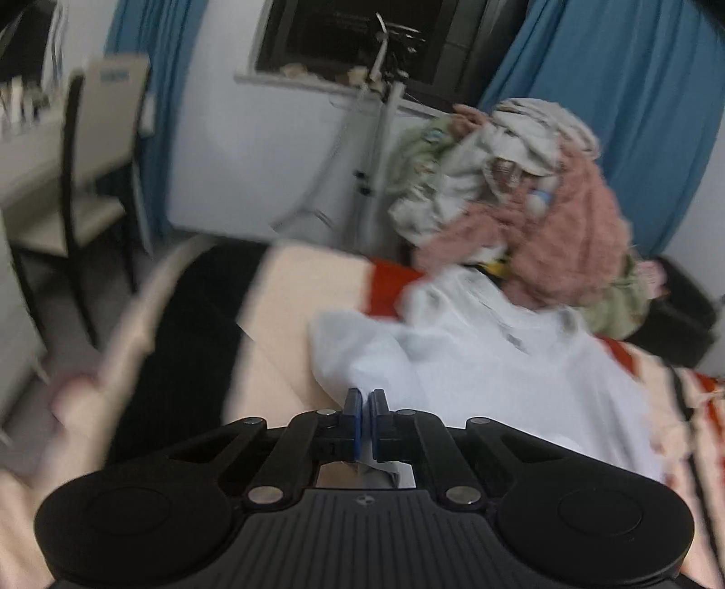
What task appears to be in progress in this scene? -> A white garment on the bed appears to be being handled, possibly for folding.
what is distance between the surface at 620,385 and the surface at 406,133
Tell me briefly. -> Estimated: 1.099 m.
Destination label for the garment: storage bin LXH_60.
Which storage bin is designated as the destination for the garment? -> The designated destination is storage bin LXH_60.
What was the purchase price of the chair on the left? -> The photo cannot show its price.
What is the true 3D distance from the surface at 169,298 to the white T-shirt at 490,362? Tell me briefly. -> ~0.307 m
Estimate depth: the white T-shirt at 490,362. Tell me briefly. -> It's about 0.326 m away.
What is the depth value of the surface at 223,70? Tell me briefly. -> Roughly 1.043 m.
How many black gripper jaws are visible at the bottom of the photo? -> Two jaws.
